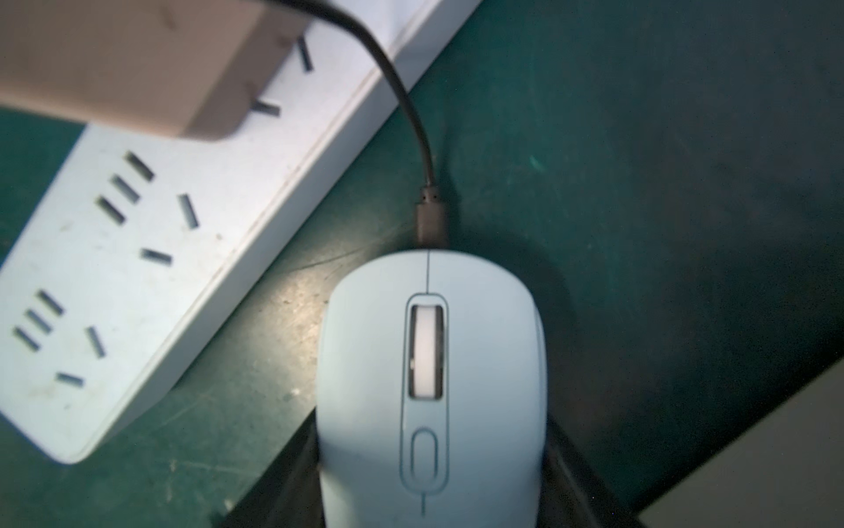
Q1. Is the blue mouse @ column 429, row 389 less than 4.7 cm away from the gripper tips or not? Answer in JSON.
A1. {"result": true}

